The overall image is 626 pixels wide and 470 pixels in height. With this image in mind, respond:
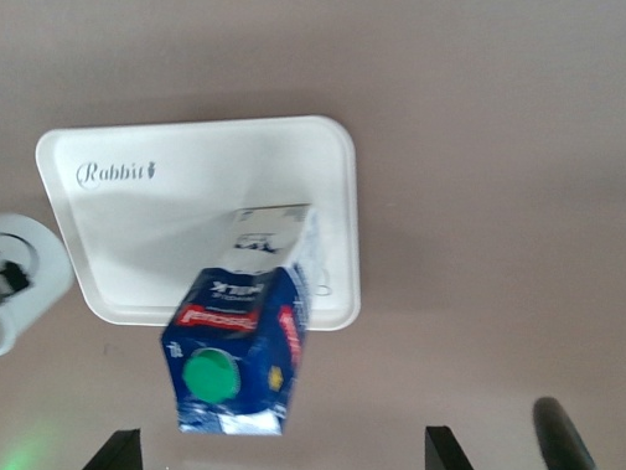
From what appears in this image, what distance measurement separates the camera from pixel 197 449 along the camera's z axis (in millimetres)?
640

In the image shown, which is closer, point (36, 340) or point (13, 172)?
point (13, 172)

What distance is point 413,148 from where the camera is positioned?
16.46 inches

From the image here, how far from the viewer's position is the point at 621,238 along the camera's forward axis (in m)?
0.422

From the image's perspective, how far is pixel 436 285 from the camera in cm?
47.2

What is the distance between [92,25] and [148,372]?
391 millimetres

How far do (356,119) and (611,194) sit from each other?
0.227 metres

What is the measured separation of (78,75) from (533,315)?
48.5 centimetres

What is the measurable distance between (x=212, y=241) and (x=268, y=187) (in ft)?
0.281

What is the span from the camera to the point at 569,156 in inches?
15.75

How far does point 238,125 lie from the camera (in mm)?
428

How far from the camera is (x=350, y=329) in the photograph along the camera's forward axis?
51.2cm

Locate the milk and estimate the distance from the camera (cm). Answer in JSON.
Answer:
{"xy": [238, 351], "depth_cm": 27.6}

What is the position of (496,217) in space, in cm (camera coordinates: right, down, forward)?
(16.6, -1.5, 43.2)

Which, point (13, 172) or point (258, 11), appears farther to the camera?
point (13, 172)

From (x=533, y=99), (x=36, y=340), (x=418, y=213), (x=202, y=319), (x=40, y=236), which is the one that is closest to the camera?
(x=202, y=319)

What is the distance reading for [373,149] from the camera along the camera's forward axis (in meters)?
0.424

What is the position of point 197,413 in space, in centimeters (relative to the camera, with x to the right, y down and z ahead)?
(-7.2, 11.2, 29.6)
